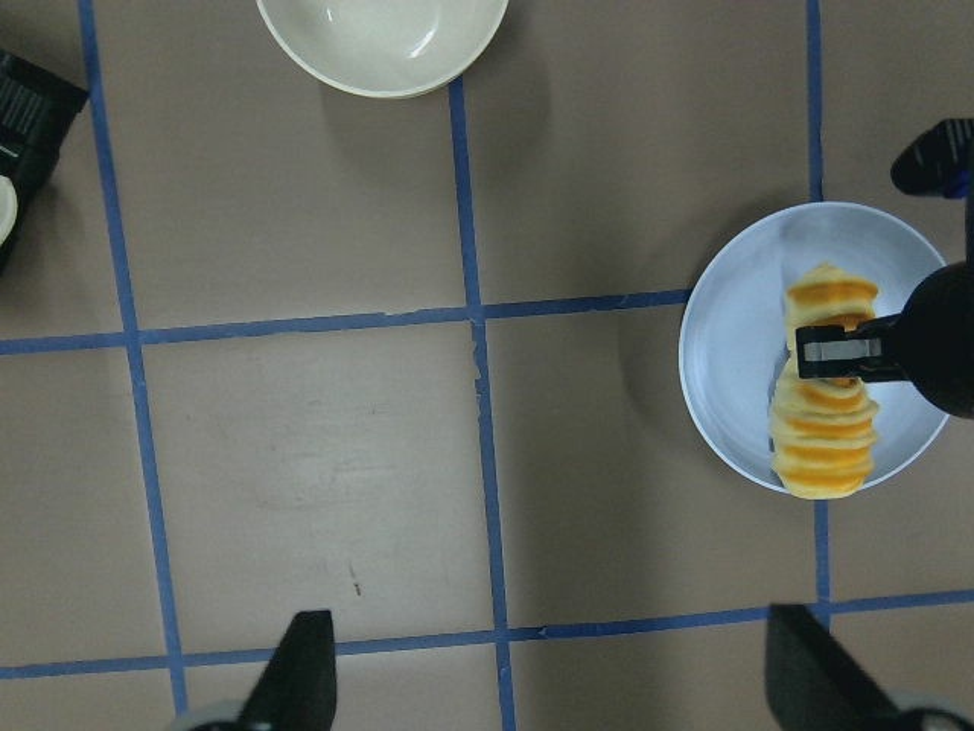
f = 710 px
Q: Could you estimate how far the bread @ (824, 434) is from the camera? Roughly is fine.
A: Roughly 453 mm.
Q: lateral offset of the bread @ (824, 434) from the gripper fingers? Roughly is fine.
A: Roughly 199 mm right for the bread @ (824, 434).
